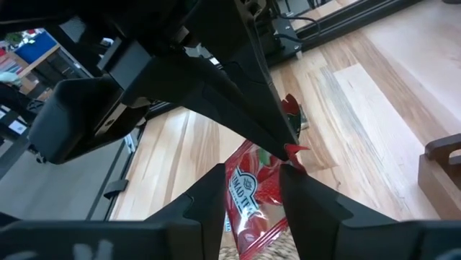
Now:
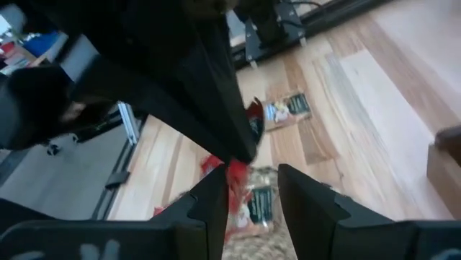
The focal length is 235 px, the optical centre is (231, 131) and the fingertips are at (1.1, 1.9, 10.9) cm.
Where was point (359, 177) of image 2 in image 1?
[355, 185]
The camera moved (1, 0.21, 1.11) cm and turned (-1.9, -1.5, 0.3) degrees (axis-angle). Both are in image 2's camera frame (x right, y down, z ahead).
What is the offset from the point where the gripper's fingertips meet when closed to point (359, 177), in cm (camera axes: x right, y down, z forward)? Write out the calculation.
In image 1: (355, 185)
Lens distortion: small
With the camera's turn undone = (355, 185) rotated by (1.9, 1.5, -0.3) degrees = (362, 177)
Disparity in x = 362 − 359 = 3 px, too small to triangulate
Estimated depth ≈ 25.0 cm
Right of the camera ≈ 13.8 cm
Down from the camera ≈ 4.9 cm
From the fingertips = (right, down, depth) − fingertips = (13.8, 4.9, 25.0) − (1.1, 1.9, 10.9) = (12.7, 3.0, 14.1) cm
Would the fingertips close on that exact spot? no
